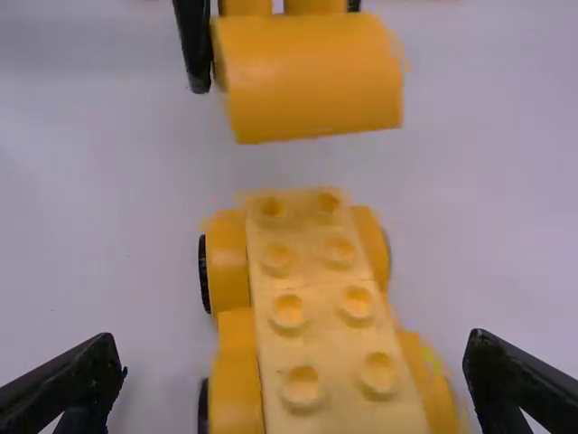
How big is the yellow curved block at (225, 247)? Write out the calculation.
True size ≈ 2.9 cm
Opposite edges: (223, 211), (230, 309)
Apparent size = √((230 − 223)² + (309 − 211)²) = 98 px
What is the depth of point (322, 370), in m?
0.072
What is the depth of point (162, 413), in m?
0.103
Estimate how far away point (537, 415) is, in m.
0.067
